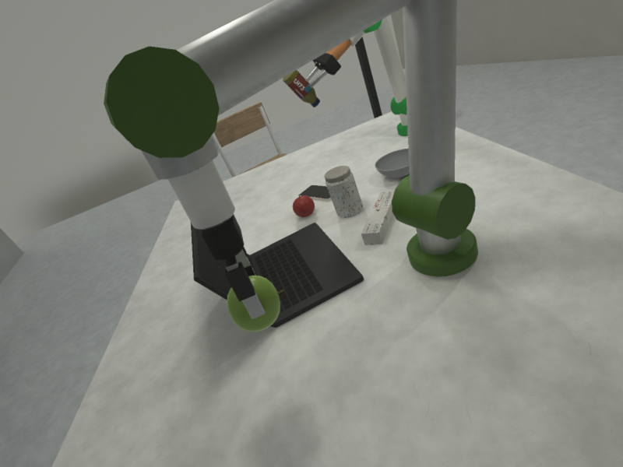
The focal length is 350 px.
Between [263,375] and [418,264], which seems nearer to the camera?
[263,375]

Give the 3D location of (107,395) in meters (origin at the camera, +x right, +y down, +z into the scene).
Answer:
(-0.428, 0.338, 0.738)

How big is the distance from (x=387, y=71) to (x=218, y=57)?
1021 mm

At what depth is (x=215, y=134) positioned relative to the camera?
2394mm

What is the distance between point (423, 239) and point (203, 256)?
440mm

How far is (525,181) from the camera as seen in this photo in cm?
83.6

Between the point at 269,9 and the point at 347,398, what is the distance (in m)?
0.535

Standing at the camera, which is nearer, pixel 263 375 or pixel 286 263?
pixel 263 375

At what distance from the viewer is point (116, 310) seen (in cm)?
251.3

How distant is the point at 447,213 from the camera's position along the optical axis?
23.97 inches

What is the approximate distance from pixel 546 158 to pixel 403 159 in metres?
1.571

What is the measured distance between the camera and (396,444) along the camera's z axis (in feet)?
1.517

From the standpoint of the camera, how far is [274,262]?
91.0 cm

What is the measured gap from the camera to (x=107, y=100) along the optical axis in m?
0.316

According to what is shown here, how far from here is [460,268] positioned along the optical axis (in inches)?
26.09

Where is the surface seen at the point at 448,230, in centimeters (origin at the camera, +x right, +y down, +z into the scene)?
(24.2, -0.5, 62.4)

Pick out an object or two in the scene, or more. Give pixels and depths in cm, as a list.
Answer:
- bowl (393, 163): 114.4 cm
- bottle (300, 88): 106.2 cm
- box (378, 219): 85.9 cm
- jar (343, 191): 94.1 cm

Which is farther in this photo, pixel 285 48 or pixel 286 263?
pixel 286 263
